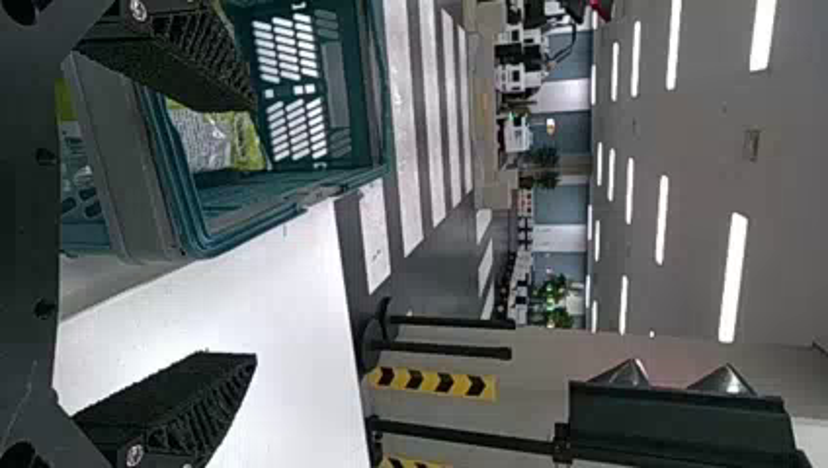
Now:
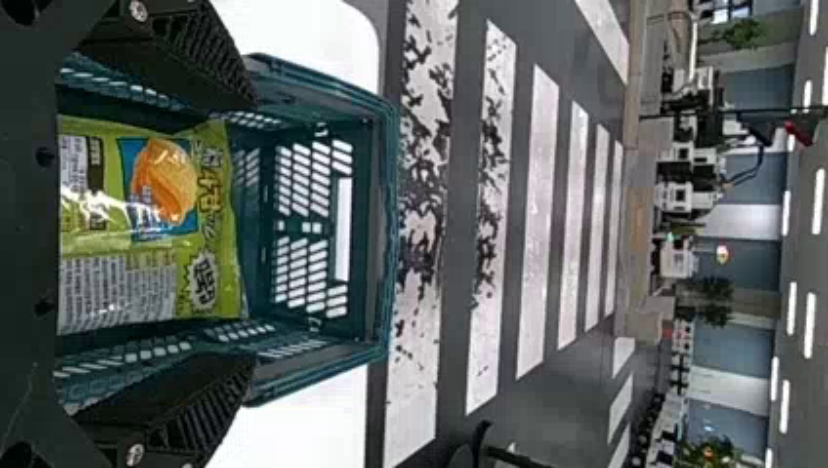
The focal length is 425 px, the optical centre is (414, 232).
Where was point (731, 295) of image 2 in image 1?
[558, 161]
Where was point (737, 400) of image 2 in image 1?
[566, 245]
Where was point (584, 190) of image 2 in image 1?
[437, 77]
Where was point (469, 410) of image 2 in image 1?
[371, 290]
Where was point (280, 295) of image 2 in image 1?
[282, 152]
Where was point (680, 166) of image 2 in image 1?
[513, 48]
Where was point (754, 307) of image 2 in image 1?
[574, 168]
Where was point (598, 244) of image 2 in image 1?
[454, 129]
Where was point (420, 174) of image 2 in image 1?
hidden
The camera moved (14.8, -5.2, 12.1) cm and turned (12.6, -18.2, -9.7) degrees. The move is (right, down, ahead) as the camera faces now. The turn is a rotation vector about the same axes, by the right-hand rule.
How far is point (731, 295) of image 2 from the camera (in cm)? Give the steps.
Same point in image 1: (558, 161)
Lens distortion: small
Without the rotation = (558, 161) rotated by (-12.6, 18.2, 9.7) degrees = (735, 294)
Parallax in x = 735 − 731 = 4 px, too small to triangulate
Estimated depth ≈ 1153.7 cm
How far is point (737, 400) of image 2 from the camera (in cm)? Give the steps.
Same point in image 1: (566, 245)
Lens distortion: small
Without the rotation = (566, 245) rotated by (-12.6, 18.2, 9.7) degrees = (741, 399)
Parallax in x = 741 − 737 = 4 px, too small to triangulate
Estimated depth ≈ 1191.4 cm
